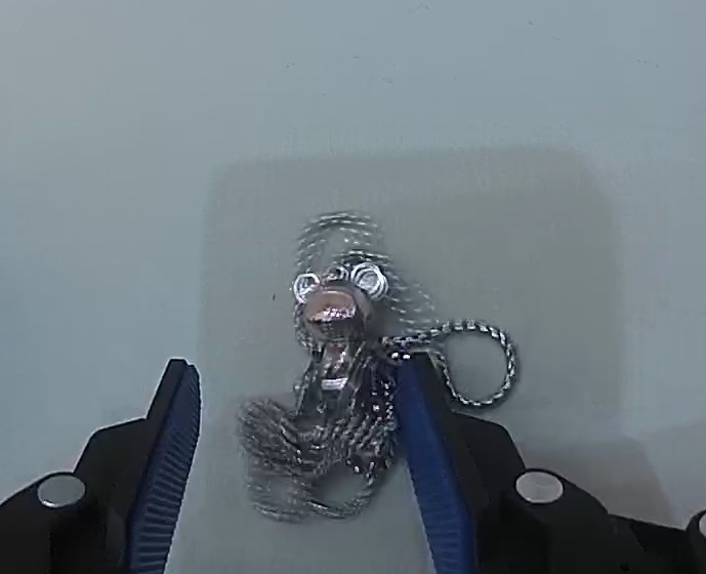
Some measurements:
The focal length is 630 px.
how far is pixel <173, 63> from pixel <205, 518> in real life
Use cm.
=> Approximately 12.1 cm
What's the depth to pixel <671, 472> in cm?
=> Approximately 11.5 cm
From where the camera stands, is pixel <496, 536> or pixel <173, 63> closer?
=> Pixel <496, 536>
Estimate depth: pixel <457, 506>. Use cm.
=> Approximately 8.3 cm
